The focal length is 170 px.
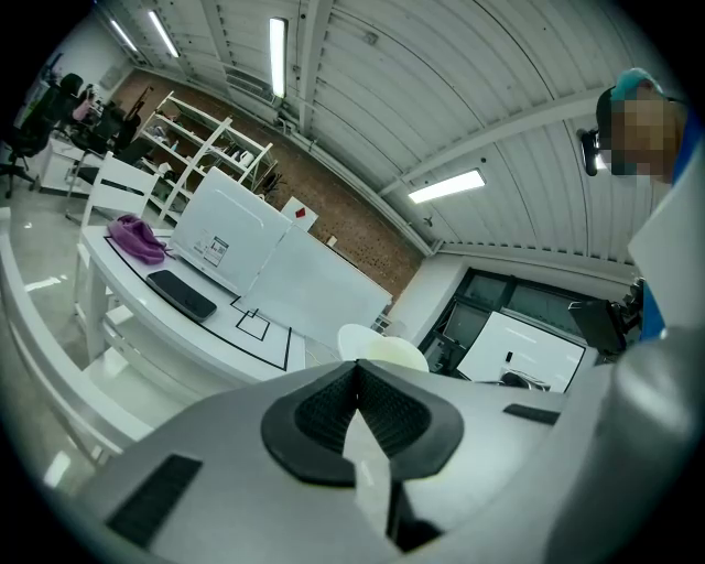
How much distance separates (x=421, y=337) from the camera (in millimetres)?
3112

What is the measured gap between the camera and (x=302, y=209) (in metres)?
2.43

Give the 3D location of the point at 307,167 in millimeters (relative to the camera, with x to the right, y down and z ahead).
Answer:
(-906, -2187, 2830)

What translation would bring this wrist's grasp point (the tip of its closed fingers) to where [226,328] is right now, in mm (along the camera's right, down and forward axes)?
(-267, 46, 171)

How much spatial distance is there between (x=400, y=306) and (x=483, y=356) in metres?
2.30

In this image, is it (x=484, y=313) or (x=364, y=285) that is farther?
(x=484, y=313)

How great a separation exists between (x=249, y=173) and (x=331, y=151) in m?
1.72

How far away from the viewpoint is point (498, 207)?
1749 mm

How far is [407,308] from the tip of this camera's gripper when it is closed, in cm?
379.4

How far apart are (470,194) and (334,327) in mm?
2610

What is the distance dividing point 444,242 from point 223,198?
4227mm

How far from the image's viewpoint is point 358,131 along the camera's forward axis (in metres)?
2.07

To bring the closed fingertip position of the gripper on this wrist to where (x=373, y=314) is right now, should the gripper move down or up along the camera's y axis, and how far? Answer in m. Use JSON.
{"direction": "down", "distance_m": 0.053}

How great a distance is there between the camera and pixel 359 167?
9.862 feet

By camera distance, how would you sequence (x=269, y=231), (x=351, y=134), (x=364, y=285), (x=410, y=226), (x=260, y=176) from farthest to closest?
(x=410, y=226)
(x=260, y=176)
(x=351, y=134)
(x=364, y=285)
(x=269, y=231)

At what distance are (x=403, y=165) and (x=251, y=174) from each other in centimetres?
249.2

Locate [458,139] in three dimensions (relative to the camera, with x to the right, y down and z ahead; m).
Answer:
(1.144, -1.544, 1.318)

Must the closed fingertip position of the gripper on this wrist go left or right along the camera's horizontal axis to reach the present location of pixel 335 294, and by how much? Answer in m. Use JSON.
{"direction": "left", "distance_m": 0.061}

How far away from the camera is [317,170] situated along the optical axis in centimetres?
290.1

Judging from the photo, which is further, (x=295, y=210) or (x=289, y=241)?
(x=295, y=210)

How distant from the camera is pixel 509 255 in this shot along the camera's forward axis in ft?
7.09

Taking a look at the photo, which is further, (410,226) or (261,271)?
(410,226)

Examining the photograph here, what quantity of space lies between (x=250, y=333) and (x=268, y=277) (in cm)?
14.7

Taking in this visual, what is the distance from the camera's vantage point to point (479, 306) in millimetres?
2715

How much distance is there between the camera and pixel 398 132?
1.73 metres

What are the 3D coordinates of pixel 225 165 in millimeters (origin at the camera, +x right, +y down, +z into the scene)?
(-2324, -2062, 2197)

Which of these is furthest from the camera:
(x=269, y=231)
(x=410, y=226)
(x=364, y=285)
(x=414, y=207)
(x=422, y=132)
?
(x=410, y=226)
